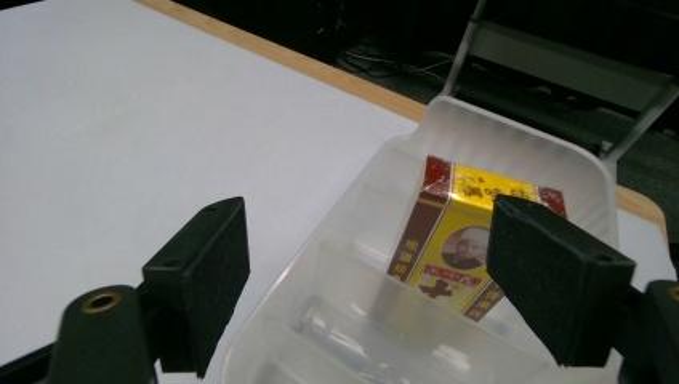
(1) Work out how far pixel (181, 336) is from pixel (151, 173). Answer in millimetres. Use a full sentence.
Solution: Pixel (181, 336) and pixel (151, 173) are 267 mm apart.
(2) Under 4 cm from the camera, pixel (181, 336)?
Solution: No.
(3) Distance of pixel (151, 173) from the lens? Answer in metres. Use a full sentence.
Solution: The camera sees pixel (151, 173) at a depth of 0.295 m.
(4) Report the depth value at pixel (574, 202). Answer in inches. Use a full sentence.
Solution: The distance from the camera to pixel (574, 202) is 9.5 in.
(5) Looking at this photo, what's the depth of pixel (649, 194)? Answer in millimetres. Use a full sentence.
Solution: In camera coordinates, pixel (649, 194) has a depth of 1437 mm.
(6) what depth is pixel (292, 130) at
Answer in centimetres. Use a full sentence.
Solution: Relative to the camera, pixel (292, 130) sits at a depth of 35.8 cm.
